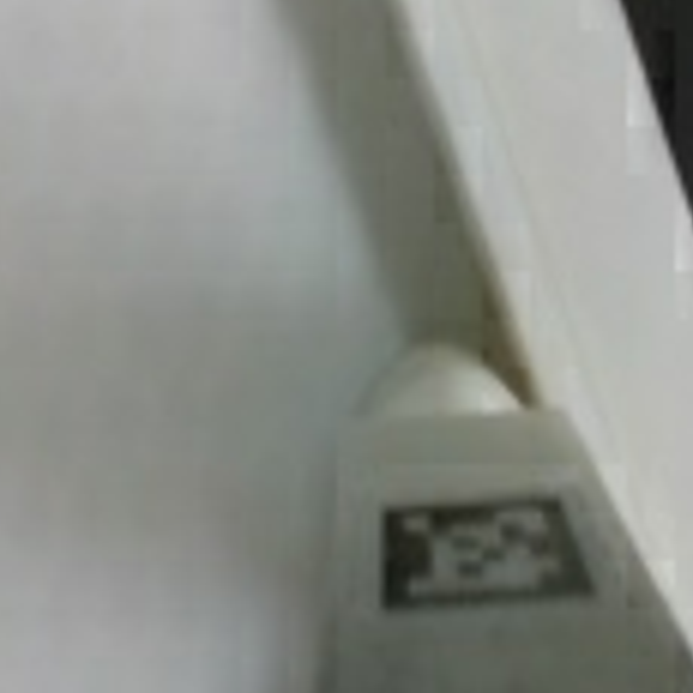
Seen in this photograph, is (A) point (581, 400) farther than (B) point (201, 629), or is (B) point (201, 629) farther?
(B) point (201, 629)

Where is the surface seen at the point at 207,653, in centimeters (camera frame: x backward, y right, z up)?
(-16.5, -2.3, -2.9)

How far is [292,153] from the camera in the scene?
161 millimetres

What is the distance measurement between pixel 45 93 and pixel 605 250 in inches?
3.58

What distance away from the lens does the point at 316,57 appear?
0.525 ft

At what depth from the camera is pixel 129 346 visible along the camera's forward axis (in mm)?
162

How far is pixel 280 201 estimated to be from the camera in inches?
6.35

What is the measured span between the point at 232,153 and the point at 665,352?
0.238 feet

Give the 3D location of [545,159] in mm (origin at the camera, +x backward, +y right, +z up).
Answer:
(-135, 29, 15)

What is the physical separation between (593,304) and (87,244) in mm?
82

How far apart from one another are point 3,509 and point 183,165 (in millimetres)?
43

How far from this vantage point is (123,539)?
164 millimetres

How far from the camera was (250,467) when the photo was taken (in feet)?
0.536

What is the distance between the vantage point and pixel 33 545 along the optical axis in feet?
0.538

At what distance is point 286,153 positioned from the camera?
0.161 meters

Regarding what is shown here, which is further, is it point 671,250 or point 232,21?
point 232,21

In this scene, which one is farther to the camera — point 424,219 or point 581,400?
point 424,219

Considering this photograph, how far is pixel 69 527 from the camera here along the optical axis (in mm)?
164

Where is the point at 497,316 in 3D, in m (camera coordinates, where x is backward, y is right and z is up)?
(-0.162, 0.026, 0.003)
